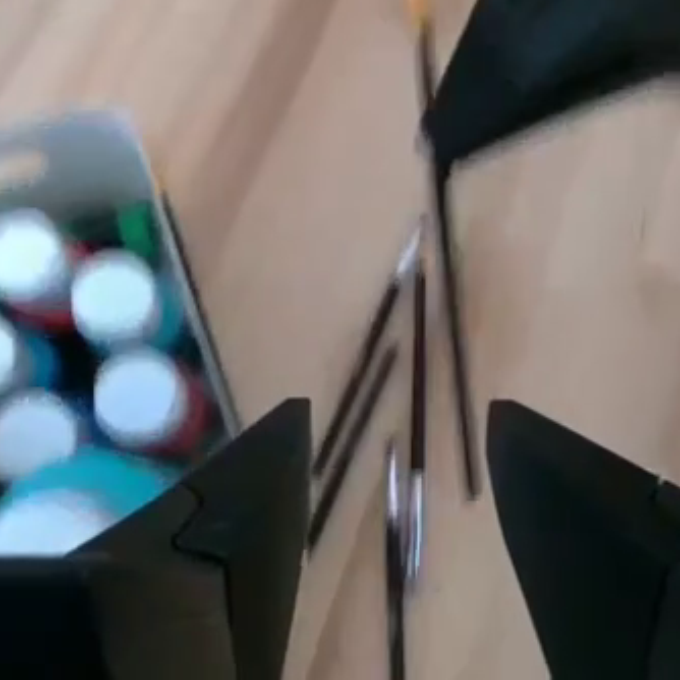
So is the loose brushes at (420, 385) left of the fingers, or right of them? Tell me briefly. -> It's right for the loose brushes at (420, 385).
Give me the depth of the loose brushes at (420, 385). Tell me briefly. -> Maybe 12.5 inches.
